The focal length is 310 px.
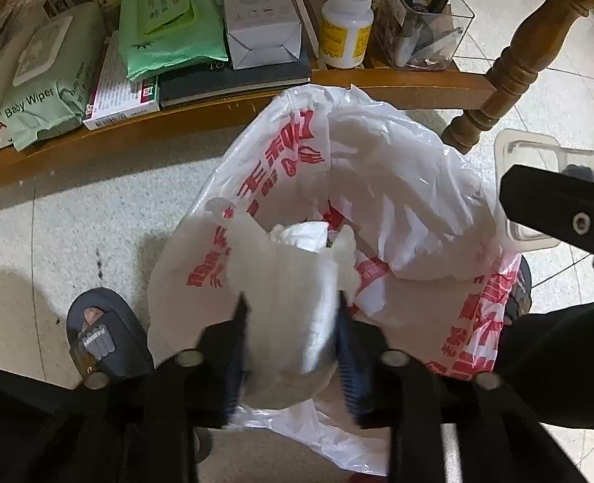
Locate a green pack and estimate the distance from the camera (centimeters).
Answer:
(168, 28), 22.4 centimeters

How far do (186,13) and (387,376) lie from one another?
0.328 meters

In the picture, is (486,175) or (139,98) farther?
(486,175)

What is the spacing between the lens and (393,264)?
0.330m

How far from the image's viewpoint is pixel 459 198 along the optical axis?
223 mm

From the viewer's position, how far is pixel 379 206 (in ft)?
0.958

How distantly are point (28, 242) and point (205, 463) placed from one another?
46.7 cm

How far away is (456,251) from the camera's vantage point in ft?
0.838

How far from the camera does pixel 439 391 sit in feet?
0.220

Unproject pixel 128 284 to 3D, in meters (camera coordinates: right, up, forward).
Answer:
(-0.243, -0.066, 0.400)

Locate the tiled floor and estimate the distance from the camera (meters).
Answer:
(56, 226), 0.409 meters

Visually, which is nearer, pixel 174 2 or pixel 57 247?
pixel 174 2

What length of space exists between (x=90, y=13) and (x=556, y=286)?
826 millimetres

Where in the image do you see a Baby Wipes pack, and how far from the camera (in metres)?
(41, 83), 0.193 metres

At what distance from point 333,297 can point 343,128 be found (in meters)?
0.175

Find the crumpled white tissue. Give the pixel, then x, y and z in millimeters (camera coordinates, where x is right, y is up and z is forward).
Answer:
[289,286], at (-2, -14, 96)

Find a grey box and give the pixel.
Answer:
[254,2]

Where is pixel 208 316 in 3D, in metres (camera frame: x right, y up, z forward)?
(-0.067, -0.058, 0.225)

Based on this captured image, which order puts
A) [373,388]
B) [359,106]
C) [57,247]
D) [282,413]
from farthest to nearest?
[57,247], [359,106], [282,413], [373,388]

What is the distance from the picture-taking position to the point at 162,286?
186 millimetres

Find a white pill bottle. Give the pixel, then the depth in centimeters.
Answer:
(345, 25), 22.6 centimeters

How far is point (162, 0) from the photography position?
222 mm

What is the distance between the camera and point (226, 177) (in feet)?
0.669
